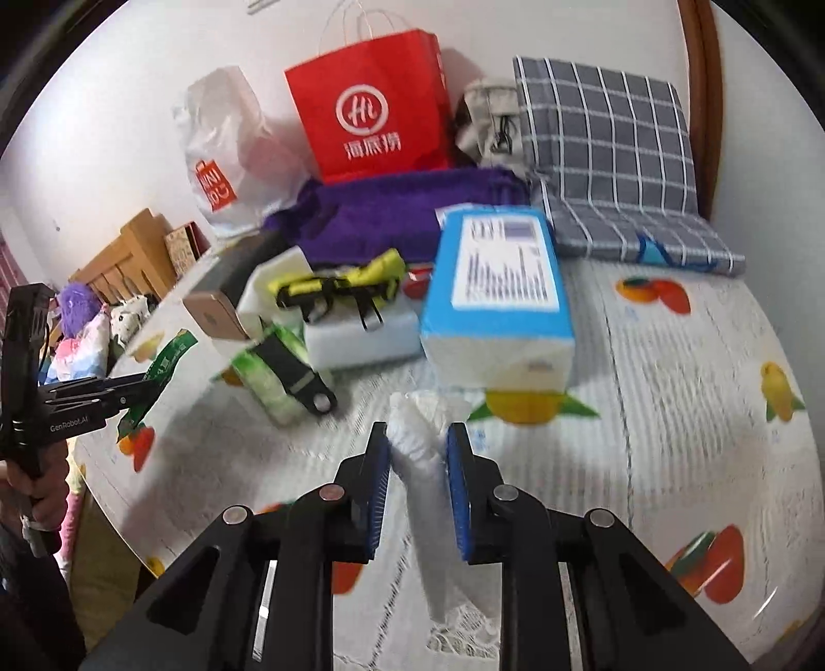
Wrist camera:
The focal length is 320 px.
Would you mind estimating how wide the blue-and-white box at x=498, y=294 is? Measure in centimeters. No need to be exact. 9 cm
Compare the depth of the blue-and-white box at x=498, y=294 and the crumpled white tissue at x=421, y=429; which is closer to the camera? the crumpled white tissue
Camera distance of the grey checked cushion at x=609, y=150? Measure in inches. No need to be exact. 12 in
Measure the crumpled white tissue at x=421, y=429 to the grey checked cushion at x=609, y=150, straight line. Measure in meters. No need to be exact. 0.42 m
